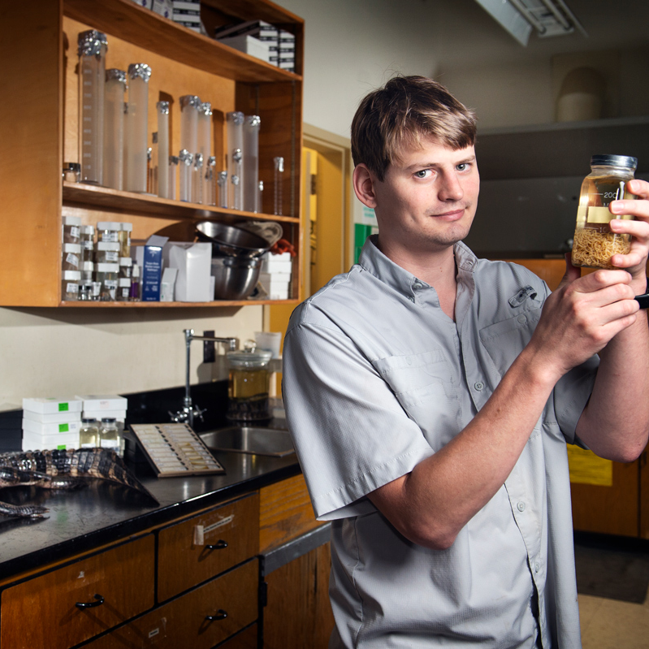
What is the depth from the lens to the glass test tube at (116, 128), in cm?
224.8
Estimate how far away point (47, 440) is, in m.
2.186
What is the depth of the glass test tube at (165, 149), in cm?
247.5
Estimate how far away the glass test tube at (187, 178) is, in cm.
254.9
